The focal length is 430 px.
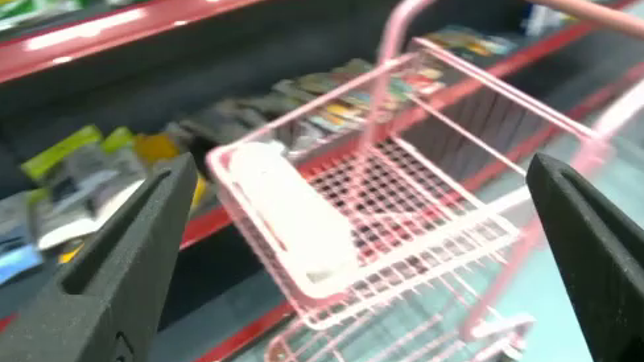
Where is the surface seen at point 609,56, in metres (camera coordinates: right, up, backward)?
(1.243, 0.541, -1.854)

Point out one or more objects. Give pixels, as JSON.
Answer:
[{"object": "pink cart", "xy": [405, 184]}]

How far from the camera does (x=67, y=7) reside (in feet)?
1.792

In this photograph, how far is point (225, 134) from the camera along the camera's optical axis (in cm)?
94.9

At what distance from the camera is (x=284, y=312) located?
1.155m

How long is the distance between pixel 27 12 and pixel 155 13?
146mm

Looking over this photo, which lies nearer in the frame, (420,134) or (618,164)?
(420,134)

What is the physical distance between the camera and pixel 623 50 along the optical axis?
6.161 feet

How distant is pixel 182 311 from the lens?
1.127 meters

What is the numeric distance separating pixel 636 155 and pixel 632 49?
65.2 cm

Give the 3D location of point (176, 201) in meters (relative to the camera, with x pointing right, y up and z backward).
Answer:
(-0.038, -0.005, -0.112)

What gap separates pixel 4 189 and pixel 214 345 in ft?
1.919

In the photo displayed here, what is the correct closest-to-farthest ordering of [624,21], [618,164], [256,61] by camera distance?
1. [624,21]
2. [256,61]
3. [618,164]

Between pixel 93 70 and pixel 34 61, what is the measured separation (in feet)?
1.054

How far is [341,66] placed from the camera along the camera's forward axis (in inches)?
48.02

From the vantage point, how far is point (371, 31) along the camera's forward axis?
1.219 m

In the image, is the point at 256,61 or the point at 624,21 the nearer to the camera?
the point at 624,21

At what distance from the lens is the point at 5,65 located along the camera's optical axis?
0.510 m
